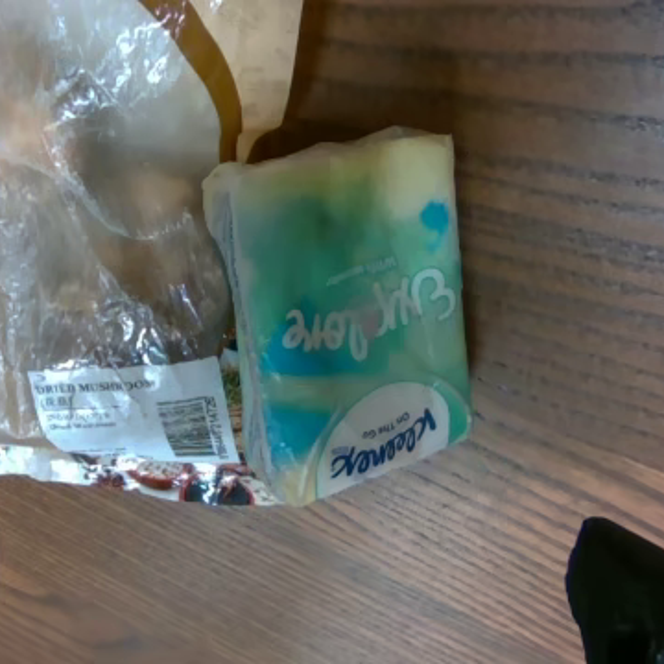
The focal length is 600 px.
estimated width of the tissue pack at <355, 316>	5.1cm
